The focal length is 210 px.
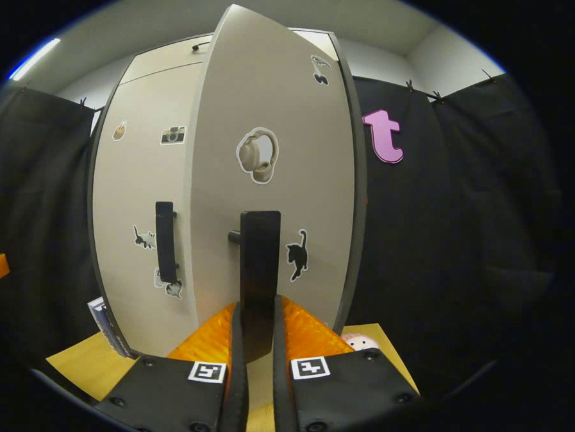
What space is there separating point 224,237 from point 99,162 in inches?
7.92

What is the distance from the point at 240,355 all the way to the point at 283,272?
100mm

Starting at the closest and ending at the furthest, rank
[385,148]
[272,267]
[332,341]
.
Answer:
[332,341] < [272,267] < [385,148]

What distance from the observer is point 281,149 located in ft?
0.546

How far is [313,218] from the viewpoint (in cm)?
19.2

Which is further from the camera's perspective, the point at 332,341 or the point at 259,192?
the point at 259,192

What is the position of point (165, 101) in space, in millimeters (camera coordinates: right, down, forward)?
(-116, -134, 150)

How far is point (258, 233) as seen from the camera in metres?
0.121

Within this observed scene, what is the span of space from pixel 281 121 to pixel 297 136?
0.021 m

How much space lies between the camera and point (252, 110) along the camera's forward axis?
0.145 m

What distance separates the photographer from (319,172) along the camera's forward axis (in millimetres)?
195

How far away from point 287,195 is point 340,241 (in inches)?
3.62

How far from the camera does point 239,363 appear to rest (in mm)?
65

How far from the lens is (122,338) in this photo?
19.0 centimetres

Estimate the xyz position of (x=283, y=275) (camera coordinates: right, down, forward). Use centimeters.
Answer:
(-0.3, 5.7, 16.9)

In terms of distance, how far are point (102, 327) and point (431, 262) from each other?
3.615 ft

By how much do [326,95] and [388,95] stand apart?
81.4cm

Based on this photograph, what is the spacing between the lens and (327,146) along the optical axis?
200 mm

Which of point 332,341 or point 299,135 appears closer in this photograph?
point 332,341

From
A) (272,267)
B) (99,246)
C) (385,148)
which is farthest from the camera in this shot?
(385,148)

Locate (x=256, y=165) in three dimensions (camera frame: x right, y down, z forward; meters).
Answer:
(-0.023, -0.044, 0.151)

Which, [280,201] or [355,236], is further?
[355,236]

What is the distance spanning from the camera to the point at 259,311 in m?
0.124
